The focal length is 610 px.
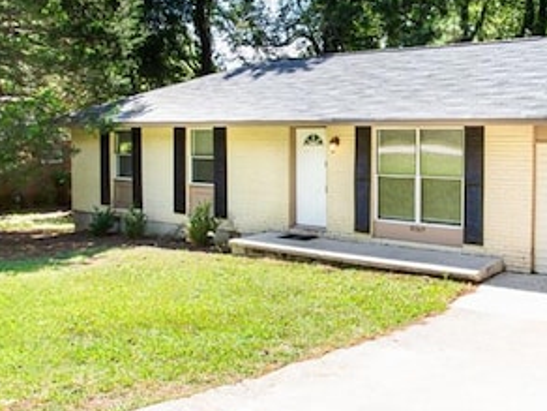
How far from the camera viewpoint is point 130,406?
15.3 feet

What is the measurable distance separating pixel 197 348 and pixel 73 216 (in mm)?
11400

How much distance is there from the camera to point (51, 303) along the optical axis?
7781 millimetres

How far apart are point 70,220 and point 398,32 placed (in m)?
11.5

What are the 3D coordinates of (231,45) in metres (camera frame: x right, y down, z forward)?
(-1.54, -6.16, 23.80)

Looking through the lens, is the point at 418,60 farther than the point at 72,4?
No

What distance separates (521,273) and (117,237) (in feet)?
29.7

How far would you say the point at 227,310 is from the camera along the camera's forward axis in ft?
23.5

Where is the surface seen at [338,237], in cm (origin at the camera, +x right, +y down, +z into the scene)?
(120, 56, 1114)

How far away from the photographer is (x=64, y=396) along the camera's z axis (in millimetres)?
4854

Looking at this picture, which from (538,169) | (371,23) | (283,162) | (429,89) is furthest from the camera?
(371,23)

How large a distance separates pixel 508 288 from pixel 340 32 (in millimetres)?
13939

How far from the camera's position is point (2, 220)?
1860 cm

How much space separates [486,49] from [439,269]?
16.8ft

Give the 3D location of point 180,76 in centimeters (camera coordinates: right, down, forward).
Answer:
(-342, -500, 2411)

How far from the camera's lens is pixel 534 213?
848cm

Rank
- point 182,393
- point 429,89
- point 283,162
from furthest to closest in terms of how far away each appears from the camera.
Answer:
1. point 283,162
2. point 429,89
3. point 182,393

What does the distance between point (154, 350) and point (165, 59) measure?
19.0m

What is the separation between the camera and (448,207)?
380 inches

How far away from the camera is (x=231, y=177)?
1282cm

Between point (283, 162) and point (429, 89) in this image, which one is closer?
point (429, 89)

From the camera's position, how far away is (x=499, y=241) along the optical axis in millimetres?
8893

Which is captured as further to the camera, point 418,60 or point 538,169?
point 418,60
